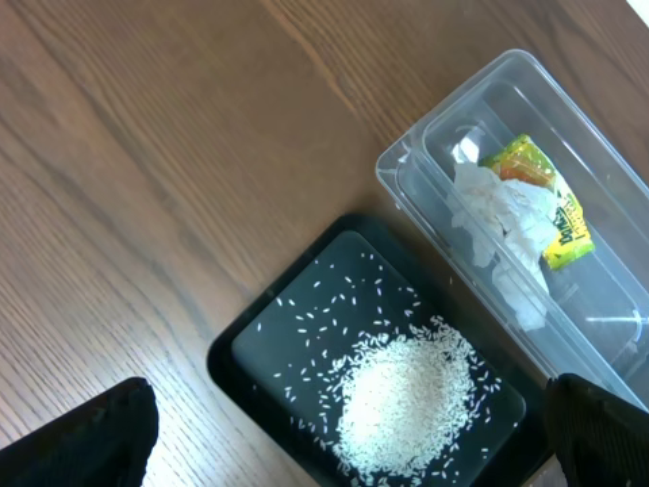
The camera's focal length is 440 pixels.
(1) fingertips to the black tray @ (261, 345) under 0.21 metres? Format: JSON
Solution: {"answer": false}
